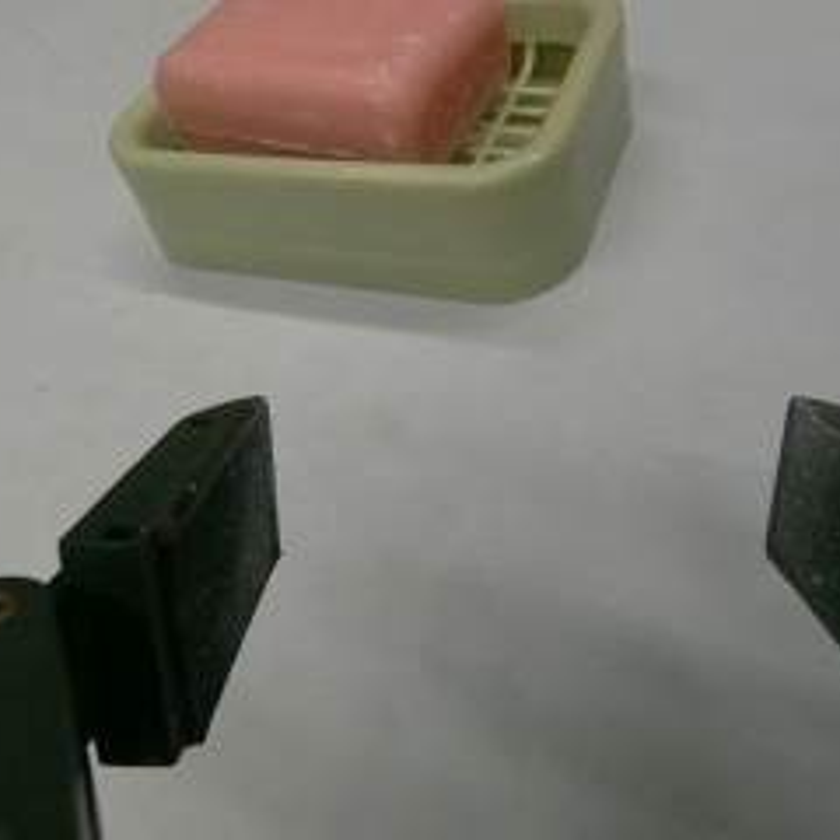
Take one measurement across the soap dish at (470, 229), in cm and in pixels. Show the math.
True size: about 12.5 cm
Opposite edges: (159, 239), (628, 122)
Size in pixels = sqrt((628 - 159)^2 + (239 - 122)^2) = 483 px
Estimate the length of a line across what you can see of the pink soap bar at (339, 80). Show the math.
True size: about 8.4 cm
Opposite edges: (155, 80), (502, 80)
Size in pixels = 502 - 155 = 347 px
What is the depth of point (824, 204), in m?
0.176
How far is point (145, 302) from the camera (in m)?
0.203
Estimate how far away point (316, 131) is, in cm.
17.1
